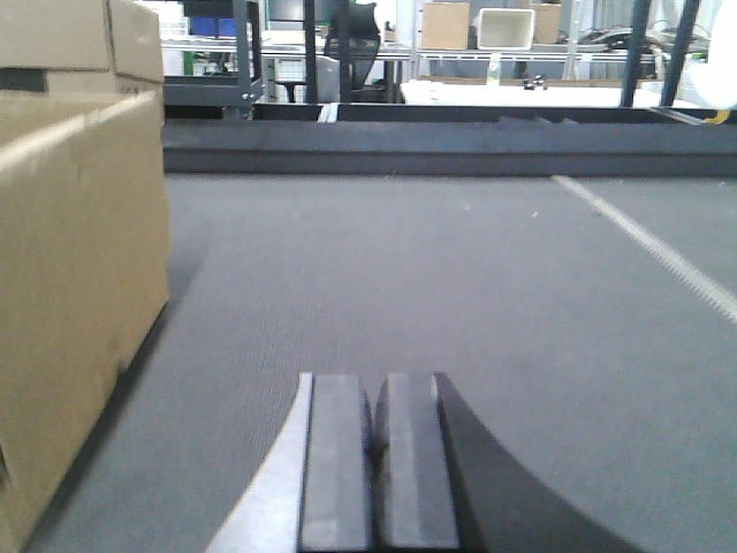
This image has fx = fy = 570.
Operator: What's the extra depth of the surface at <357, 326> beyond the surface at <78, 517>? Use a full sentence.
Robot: The additional distance from the camera to the surface at <357, 326>, beyond the surface at <78, 517>, is 188 millimetres.
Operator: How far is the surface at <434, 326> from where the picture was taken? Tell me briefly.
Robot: The surface at <434, 326> sits 502 millimetres from the camera.
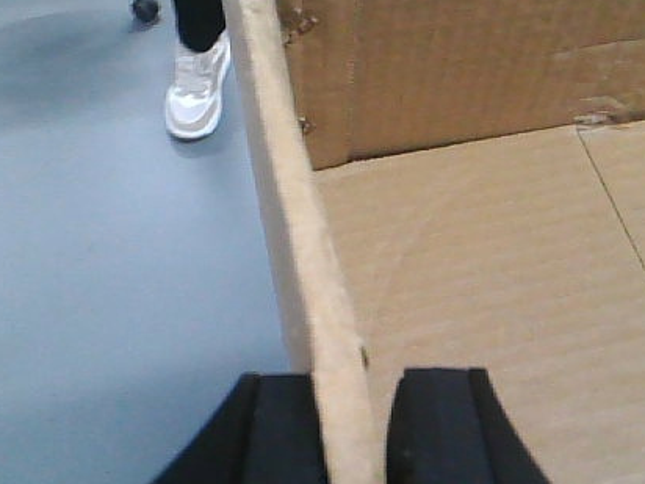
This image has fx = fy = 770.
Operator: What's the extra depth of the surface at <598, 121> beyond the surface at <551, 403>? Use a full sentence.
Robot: The additional distance from the camera to the surface at <598, 121>, beyond the surface at <551, 403>, is 48 millimetres.
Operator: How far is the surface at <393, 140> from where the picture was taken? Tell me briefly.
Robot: The surface at <393, 140> sits 338 millimetres from the camera.
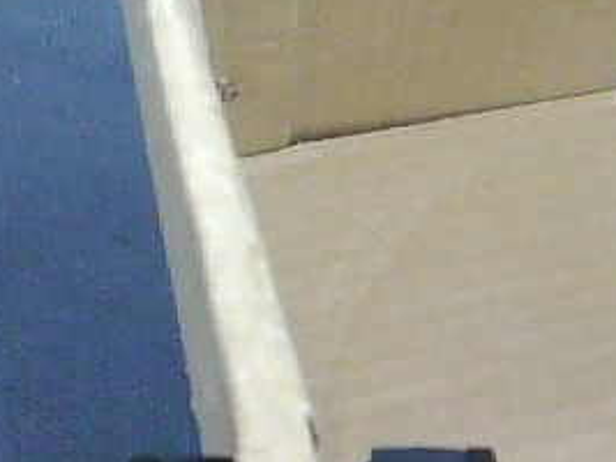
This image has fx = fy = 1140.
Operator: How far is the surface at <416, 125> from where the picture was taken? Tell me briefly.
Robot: The surface at <416, 125> sits 354 millimetres from the camera.
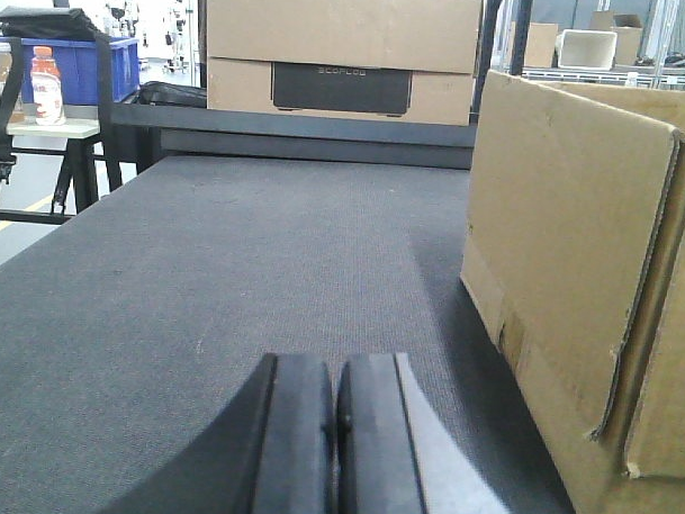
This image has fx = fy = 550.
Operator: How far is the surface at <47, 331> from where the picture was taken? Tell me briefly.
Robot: The surface at <47, 331> sits 426 millimetres from the camera.
